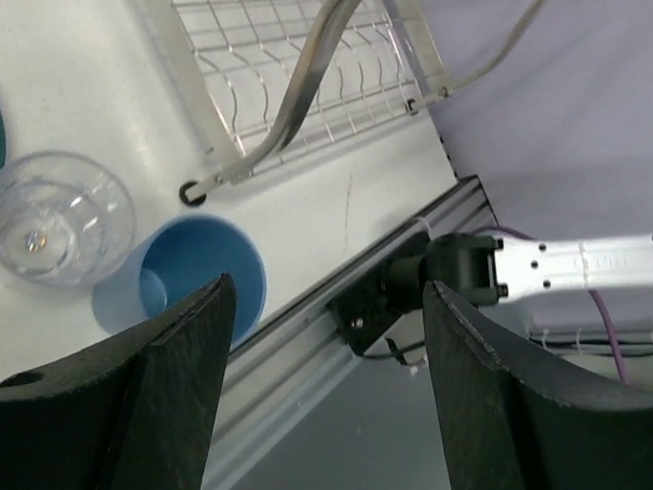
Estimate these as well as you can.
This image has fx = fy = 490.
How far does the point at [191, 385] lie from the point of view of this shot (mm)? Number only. 112
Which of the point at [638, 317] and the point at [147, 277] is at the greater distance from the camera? point at [638, 317]
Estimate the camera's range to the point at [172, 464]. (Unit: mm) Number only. 102
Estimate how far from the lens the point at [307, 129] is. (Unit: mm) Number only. 549
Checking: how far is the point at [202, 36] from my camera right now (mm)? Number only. 481
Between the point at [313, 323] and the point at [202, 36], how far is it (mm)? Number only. 309
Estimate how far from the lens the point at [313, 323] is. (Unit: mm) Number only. 510
